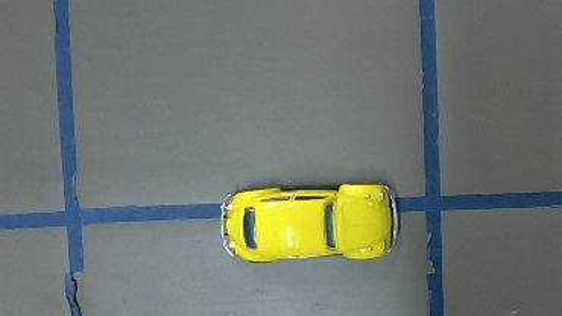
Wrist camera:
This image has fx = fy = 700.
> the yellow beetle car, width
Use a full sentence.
Measured across, the yellow beetle car comes to 4.2 centimetres.
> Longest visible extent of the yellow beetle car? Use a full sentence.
The estimated length of the yellow beetle car is 11.5 centimetres.
